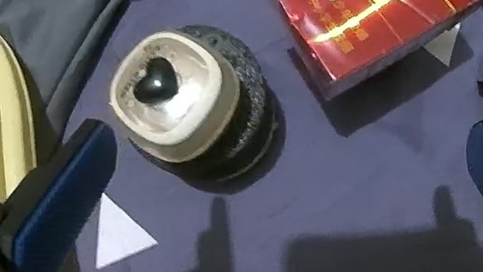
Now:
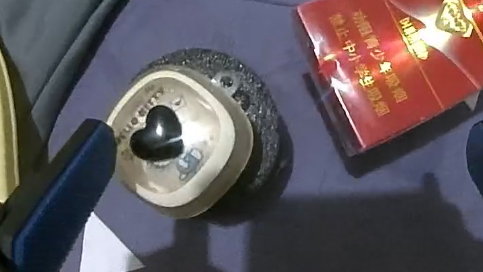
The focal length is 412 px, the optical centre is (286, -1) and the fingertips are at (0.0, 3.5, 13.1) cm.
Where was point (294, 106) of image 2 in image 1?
[283, 82]
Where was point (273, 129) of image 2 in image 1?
[258, 85]
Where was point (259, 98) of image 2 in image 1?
[245, 60]
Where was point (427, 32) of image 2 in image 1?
out of view
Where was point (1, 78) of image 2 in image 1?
[18, 81]
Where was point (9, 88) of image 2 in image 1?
[25, 90]
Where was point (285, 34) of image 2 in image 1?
[267, 16]
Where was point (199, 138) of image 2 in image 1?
[190, 84]
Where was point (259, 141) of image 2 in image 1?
[246, 93]
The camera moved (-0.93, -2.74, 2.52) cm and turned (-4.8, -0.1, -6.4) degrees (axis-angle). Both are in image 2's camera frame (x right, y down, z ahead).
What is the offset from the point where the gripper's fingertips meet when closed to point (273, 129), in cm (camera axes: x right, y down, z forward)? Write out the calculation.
In image 1: (258, 85)
Lens distortion: small
Without the rotation = (258, 85) rotated by (4.8, 0.1, 6.4) degrees = (252, 46)
Shift in y = 46 − 129 = -83 px
Pixels from centre = 46 − (-1) = 47 px
Depth = (focal length × move down − pixels from centre × move ahead) / shift = (412 × (-2.74) − 47 × 2.52) / (-83) = (-1128.88 − 118.44) / (-83) = -1247.32 / (-83) = 15.0 cm
Right of the camera = (x − centre x) × depth / focal length = (273 − 286) × 15.0 / 412 = -0.5 cm
Down from the camera = (y − centre y) × depth / focal length = (129 − (-1)) × 15.0 / 412 = 4.7 cm
Offset = (right, down, depth) − fingertips = (-0.5, 4.7, 15.0) − (0.0, 3.5, 13.1) = (-0.5, 1.2, 1.9) cm
Between the fingers? no
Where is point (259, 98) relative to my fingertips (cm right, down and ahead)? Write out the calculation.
In image 1: (245, 60)
Lens distortion: small
Without the rotation = (245, 60) rotated by (4.8, 0.1, 6.4) degrees = (241, 20)
Shift in y = 20 − 98 = -78 px
Pixels from centre = 20 − (-1) = 21 px
Depth = (focal length × move down − pixels from centre × move ahead) / shift = (412 × (-2.74) − 21 × 2.52) / (-78) = (-1128.88 − 52.92) / (-78) = -1181.8 / (-78) = 15.2 cm
Right of the camera = (x − centre x) × depth / focal length = (259 − 286) × 15.2 / 412 = -1.0 cm
Down from the camera = (y − centre y) × depth / focal length = (98 − (-1)) × 15.2 / 412 = 3.7 cm
Offset = (right, down, depth) − fingertips = (-1.0, 3.7, 15.2) − (0.0, 3.5, 13.1) = (-1.0, 0.2, 2.1) cm
Between the fingers? no
